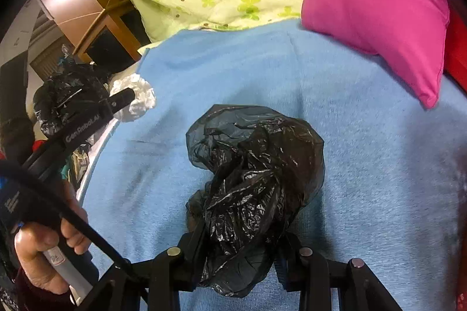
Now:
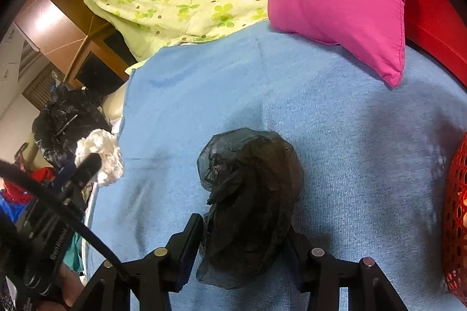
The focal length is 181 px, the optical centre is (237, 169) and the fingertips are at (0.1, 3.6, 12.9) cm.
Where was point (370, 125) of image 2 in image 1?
[410, 142]
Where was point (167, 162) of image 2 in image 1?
[176, 149]
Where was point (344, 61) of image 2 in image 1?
[383, 72]
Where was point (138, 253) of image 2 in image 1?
[134, 250]
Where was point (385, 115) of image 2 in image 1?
[422, 135]
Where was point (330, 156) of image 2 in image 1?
[375, 168]
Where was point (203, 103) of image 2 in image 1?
[226, 90]
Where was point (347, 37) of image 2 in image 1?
[391, 49]
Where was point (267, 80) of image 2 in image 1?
[303, 77]
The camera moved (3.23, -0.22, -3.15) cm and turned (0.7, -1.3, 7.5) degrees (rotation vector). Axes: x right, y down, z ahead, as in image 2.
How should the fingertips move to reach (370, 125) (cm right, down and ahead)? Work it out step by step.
Same point in image 1: (410, 142)
Lens distortion: too large to triangulate
Depth ≈ 13.8 cm
Right of the camera ≈ 13.2 cm
Down from the camera ≈ -4.4 cm
Offset = (right, down, depth) − fingertips = (13.2, -4.4, 13.8) − (0.1, 3.6, 12.9) = (13.1, -8.0, 0.9) cm
Between the fingers? no
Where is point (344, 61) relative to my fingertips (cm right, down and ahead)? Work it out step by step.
Same point in image 1: (383, 72)
Lens distortion: too large to triangulate
Depth ≈ 18.0 cm
Right of the camera ≈ 14.6 cm
Down from the camera ≈ -14.8 cm
Offset = (right, down, depth) − fingertips = (14.6, -14.8, 18.0) − (0.1, 3.6, 12.9) = (14.5, -18.4, 5.1) cm
Between the fingers? no
